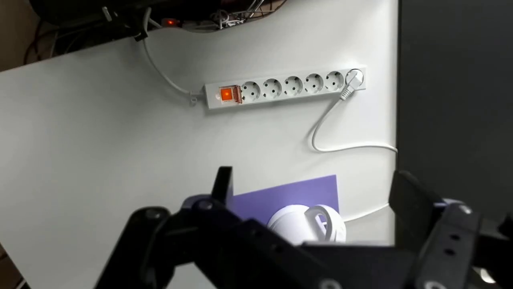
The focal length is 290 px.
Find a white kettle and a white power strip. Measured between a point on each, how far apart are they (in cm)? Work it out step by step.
White kettle: pixel (294, 223), depth ≈ 62.6 cm
White power strip: pixel (310, 83), depth ≈ 59.5 cm
Offset across the image ≈ 29.2 cm
Depth offset = 62.6 − 59.5 = 3.1 cm
Straight-line distance = √(offset across the image² + depth offset²) = √(29.2² + 3.1²) = 29.4 cm
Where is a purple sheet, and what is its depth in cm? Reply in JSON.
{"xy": [255, 205], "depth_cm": 67.6}
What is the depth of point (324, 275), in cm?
7.2
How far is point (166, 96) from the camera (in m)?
0.58
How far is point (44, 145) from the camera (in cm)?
56.7
